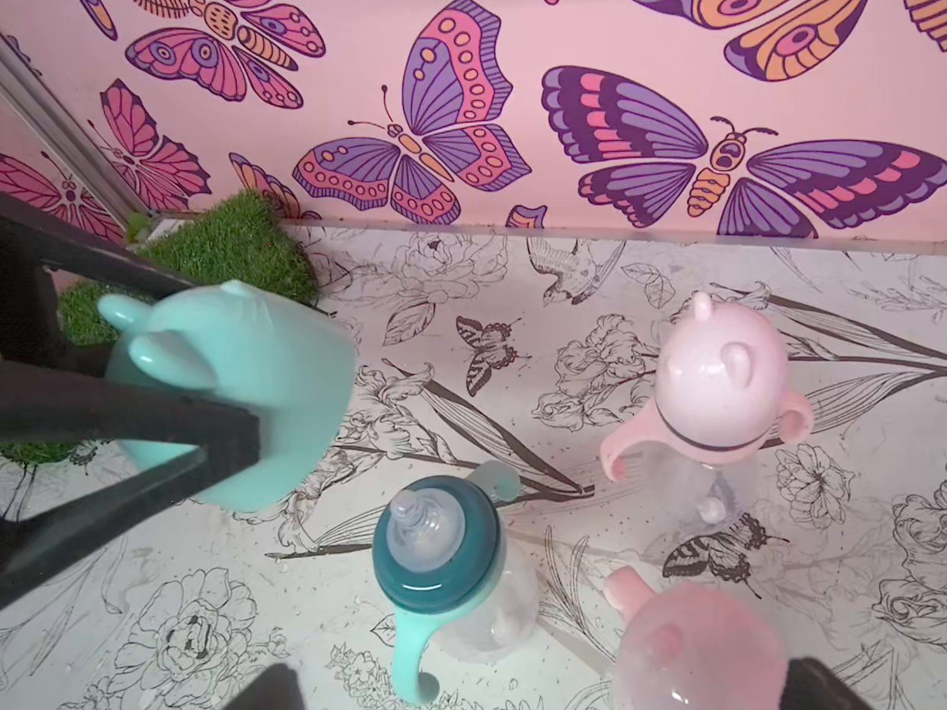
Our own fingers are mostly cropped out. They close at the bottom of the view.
### Measure how far the pink bottle at (699, 667) is from the gripper's fingertips. (in millimetres) Say it as you would aloud.
one hundred five millimetres

